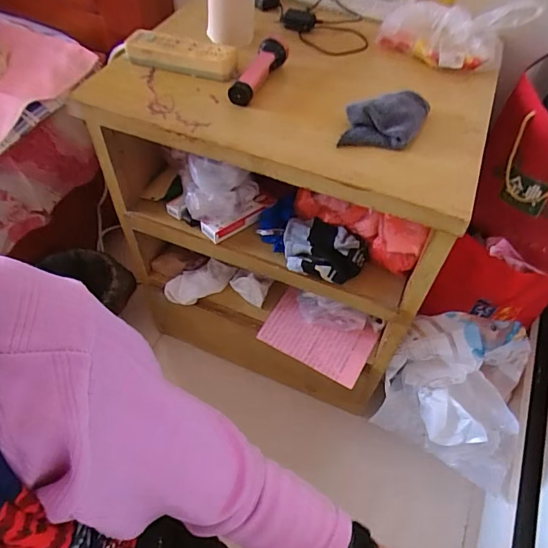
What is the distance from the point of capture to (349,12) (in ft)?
2.550

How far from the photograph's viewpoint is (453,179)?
21.47 inches

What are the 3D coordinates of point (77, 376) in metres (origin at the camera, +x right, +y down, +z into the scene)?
(-0.080, 0.042, 0.182)

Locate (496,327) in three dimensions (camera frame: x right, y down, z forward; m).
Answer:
(0.399, 0.095, 0.796)

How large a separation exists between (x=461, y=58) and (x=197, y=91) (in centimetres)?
39.4

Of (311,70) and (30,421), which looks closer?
(30,421)

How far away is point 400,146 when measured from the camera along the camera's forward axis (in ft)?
1.857

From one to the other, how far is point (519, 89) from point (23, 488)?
0.751 meters

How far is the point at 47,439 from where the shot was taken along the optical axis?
0.172m

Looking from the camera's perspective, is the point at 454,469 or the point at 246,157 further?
the point at 454,469

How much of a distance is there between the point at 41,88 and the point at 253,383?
30.55 inches

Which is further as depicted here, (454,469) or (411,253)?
(454,469)

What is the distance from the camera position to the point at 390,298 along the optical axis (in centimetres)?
68.8

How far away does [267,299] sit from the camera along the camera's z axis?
917 millimetres

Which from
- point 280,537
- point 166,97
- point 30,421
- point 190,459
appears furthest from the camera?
point 166,97

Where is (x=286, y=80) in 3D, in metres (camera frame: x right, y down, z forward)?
(0.018, -0.285, 0.663)

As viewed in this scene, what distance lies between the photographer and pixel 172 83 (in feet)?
2.145

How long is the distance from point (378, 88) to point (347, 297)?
32.4 cm

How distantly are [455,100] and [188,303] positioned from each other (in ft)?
1.978

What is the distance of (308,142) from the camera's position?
564 mm

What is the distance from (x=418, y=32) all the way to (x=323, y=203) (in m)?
0.306

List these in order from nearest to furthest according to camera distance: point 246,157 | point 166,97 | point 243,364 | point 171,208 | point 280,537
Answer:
point 280,537, point 246,157, point 166,97, point 171,208, point 243,364

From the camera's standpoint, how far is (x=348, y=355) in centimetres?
85.2
